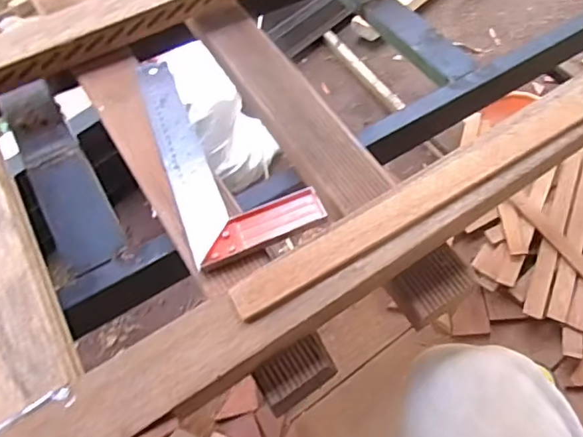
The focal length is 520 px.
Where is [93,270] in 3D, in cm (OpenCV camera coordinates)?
(-18.8, 4.7, 56.6)

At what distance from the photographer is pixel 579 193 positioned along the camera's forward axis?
3.027 ft

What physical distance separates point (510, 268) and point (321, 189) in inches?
19.05

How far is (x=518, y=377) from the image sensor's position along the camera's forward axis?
0.474 meters

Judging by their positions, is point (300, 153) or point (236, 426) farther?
point (236, 426)

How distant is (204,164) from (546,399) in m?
0.412

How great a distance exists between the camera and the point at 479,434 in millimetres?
430

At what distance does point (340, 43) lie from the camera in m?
2.175

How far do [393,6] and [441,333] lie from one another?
0.533 m

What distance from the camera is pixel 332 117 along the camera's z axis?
0.587 meters

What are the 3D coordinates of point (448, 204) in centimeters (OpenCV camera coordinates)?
(14.3, -1.3, 45.5)

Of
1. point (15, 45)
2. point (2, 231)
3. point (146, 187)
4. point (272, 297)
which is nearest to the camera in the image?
point (272, 297)

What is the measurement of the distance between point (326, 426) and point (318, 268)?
0.472 m

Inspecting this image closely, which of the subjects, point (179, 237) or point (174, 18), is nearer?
point (179, 237)

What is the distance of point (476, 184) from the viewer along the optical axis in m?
0.457

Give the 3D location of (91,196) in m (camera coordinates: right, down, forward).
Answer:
(-0.218, -0.029, 0.635)

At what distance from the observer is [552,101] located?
0.494 m

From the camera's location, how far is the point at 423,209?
45.0 centimetres

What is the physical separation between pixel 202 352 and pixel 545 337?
2.052 feet

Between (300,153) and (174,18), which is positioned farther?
(174,18)

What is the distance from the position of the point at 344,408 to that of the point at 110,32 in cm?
62.4

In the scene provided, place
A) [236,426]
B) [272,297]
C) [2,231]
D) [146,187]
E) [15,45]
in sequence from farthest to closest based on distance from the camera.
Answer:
[236,426]
[15,45]
[146,187]
[2,231]
[272,297]

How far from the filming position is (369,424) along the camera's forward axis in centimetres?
81.7
